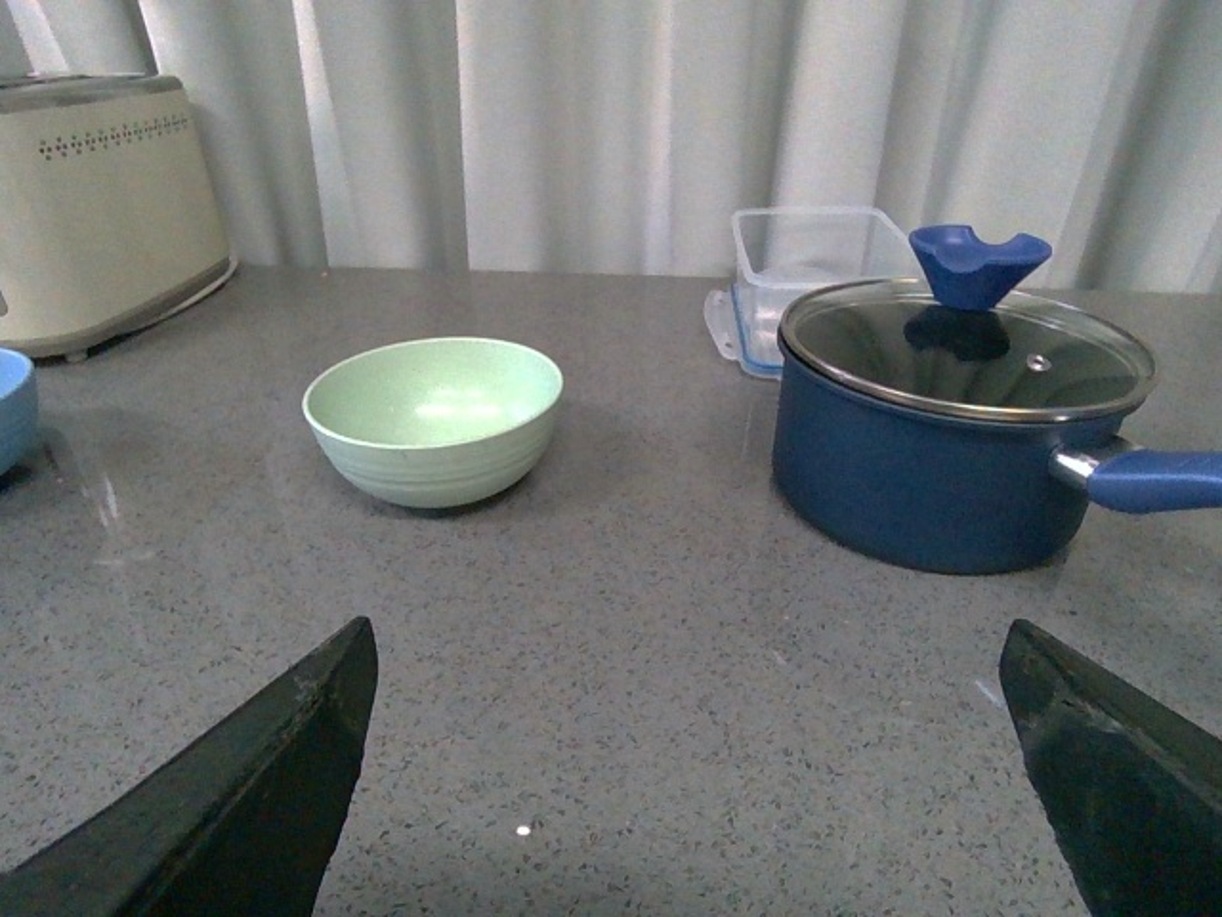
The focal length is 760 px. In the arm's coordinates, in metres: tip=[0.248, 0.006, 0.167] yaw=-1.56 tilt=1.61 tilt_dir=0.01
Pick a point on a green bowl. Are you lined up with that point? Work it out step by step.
Green bowl: at (434, 421)
Where the gripper would land, going straight down: below the picture
Error right in the picture ≈ -0.120 m
Error up in the picture ≈ 0.340 m
Picture right, in the arm's axes = (cos(yaw), sin(yaw)) = (cos(-1.56), sin(-1.56)) = (0.011, -1.000)
Picture up, in the arm's axes = (-sin(yaw), cos(yaw)) = (1.000, 0.011)
Move = error right * picture right + error up * picture up = -0.120 * (0.011, -1.000) + 0.340 * (1.000, 0.011) = (0.339, 0.124) m
New position = tip + move = (0.248, 0.006) + (0.339, 0.124) = (0.587, 0.130) m
Length of the move = sqrt(0.339^2 + 0.124^2) = 0.361 m
Lined up (within 0.02 m)? 0.361 >= 0.02, so no
